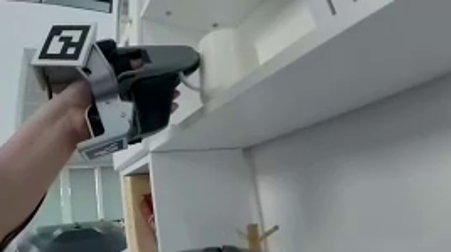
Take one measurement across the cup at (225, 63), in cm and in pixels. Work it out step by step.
Real size ≈ 6.7 cm
Edge pixels: (202, 65), (254, 61)
Size in the image = sqrt((254 - 202)^2 + (65 - 61)^2) = 52 px
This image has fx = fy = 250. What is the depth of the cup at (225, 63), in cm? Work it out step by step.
Depth = focal length * real size / size in the image = 250 * 6.7 / 52 = 32.2 cm
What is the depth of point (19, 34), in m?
1.582
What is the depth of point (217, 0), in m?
0.536
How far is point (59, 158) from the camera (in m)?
0.265
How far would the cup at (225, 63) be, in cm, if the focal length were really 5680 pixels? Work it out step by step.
Depth = focal length * real size / size in the image = 5680 * 6.7 / 52 = 731.8 cm
